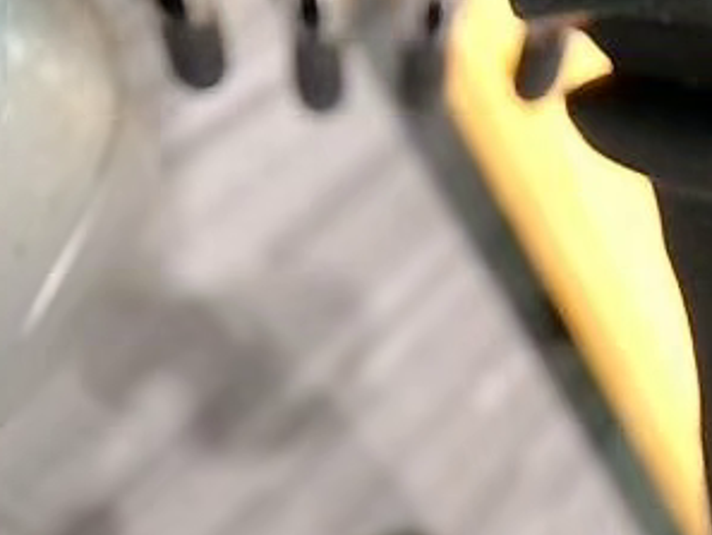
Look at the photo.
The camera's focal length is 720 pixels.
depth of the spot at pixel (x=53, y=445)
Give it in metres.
0.517 metres
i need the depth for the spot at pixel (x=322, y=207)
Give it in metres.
0.613 metres
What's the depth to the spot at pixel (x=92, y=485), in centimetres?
53.2 centimetres
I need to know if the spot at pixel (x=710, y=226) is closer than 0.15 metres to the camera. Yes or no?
yes
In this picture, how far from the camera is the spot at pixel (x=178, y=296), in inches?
21.9 inches
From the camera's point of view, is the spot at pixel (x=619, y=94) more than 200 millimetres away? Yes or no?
no
